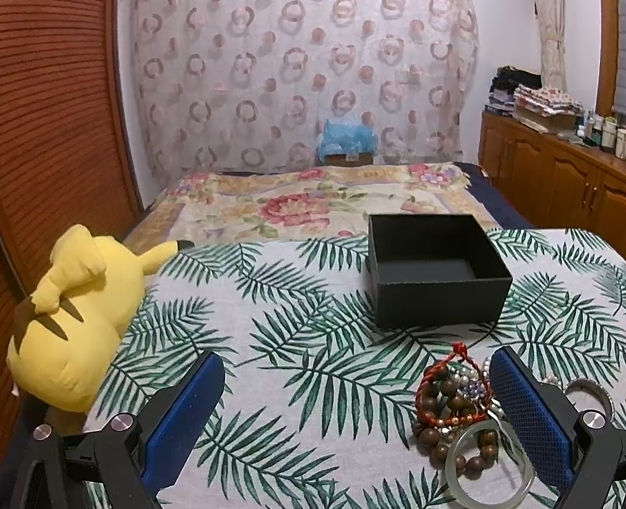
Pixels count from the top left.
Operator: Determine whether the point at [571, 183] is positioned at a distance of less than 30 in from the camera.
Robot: nope
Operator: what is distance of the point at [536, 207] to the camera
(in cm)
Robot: approximately 151.8 cm
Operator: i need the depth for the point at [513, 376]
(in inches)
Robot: approximately 3.3 in
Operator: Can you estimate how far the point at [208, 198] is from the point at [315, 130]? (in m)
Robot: approximately 1.055 m
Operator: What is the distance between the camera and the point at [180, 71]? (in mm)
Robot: approximately 1788 mm
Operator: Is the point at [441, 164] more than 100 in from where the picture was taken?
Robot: nope
